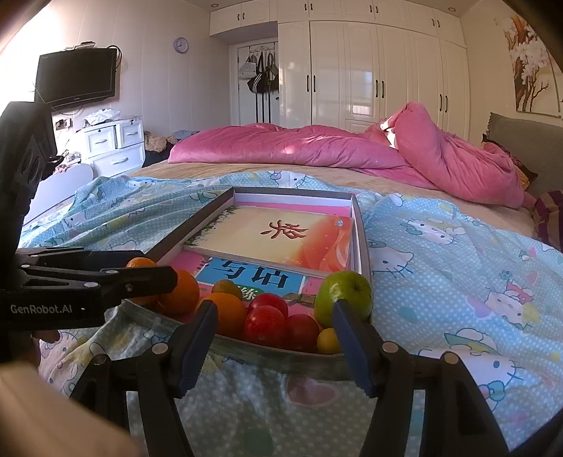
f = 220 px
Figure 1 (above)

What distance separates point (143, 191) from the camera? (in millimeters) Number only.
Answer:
518
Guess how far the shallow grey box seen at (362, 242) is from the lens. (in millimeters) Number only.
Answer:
236
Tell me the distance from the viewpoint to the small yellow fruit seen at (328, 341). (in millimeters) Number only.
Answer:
124
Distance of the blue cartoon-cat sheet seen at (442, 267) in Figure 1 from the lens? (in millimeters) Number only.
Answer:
220
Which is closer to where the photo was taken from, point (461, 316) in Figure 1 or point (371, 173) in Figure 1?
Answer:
point (461, 316) in Figure 1
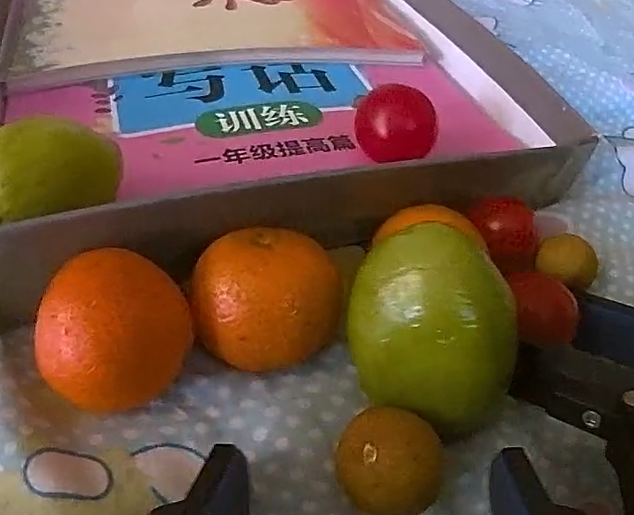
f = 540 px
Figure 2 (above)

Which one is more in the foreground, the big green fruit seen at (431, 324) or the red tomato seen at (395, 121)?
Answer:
big green fruit
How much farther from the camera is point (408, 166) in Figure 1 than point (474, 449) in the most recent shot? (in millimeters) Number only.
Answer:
489
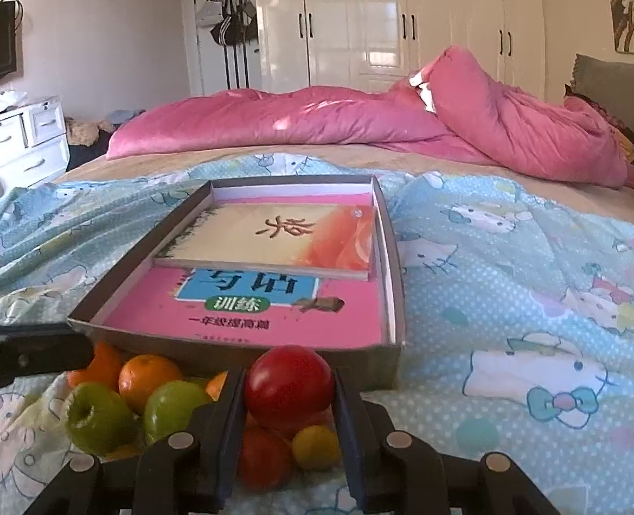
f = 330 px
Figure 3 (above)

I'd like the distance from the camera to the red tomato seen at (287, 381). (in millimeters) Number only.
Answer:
98
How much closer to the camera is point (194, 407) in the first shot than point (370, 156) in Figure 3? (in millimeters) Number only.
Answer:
556
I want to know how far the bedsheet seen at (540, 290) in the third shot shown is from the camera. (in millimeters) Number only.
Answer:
224
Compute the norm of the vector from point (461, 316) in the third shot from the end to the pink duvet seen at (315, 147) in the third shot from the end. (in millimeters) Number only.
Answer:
662
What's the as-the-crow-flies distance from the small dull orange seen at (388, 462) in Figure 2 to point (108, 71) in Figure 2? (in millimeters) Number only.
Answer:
199
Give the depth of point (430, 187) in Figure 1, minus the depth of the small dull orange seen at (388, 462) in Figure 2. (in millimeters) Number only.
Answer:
462
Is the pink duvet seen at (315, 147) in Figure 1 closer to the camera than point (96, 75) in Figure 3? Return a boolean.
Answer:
true
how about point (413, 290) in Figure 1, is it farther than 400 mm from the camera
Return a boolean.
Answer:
false
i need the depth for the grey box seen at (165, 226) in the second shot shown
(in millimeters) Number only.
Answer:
138
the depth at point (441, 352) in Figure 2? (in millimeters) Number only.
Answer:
117
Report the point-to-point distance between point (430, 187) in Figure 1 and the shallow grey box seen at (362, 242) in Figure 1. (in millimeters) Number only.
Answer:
521
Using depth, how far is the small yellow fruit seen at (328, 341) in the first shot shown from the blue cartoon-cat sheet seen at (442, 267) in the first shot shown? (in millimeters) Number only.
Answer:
197
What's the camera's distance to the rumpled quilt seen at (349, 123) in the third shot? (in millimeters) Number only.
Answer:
733
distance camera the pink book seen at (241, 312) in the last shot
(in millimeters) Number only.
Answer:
233
